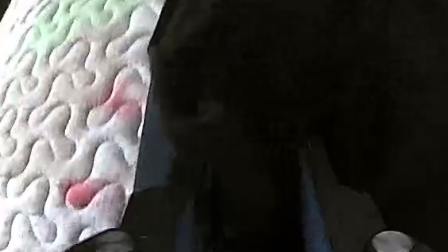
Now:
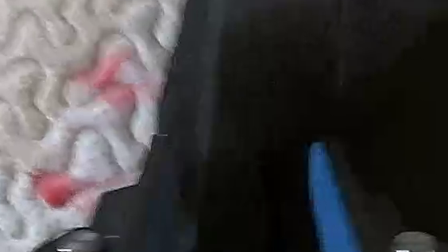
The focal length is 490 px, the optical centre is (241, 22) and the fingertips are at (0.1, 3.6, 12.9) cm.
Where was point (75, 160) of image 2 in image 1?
[93, 167]
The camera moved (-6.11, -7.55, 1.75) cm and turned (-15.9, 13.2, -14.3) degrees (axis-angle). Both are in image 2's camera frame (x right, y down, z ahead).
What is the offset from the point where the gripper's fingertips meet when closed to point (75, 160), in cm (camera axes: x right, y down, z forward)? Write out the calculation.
Match in image 1: (93, 167)
Lens distortion: large, but it mostly cancels out here
With the camera's turn undone = (93, 167) rotated by (15.9, -13.2, 14.3) degrees = (-51, -23)
Disparity in y = -23 − 160 = -183 px
Pixels from centre = -23 − 22 = -45 px
Depth = (focal length × move down − pixels from centre × move ahead) / disparity = (490 × (-7.55) − (-45) × 1.75) / (-183) = (-3699.5 − (-78.75)) / (-183) = -3620.75 / (-183) = 19.8 cm
Right of the camera ≈ -7.2 cm
Down from the camera ≈ 6.0 cm
Offset = (right, down, depth) − fingertips = (-7.2, 6.0, 19.8) − (0.1, 3.6, 12.9) = (-7.3, 2.4, 6.9) cm
Between the fingers? no
